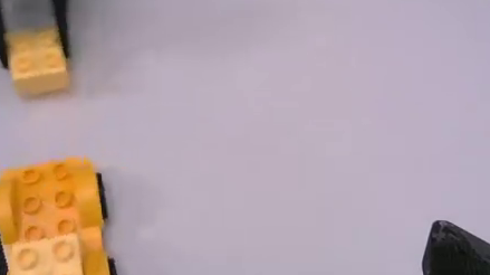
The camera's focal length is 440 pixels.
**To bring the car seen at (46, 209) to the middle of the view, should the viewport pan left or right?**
left

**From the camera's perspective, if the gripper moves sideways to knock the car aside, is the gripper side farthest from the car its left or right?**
right

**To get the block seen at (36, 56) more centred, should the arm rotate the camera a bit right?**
no

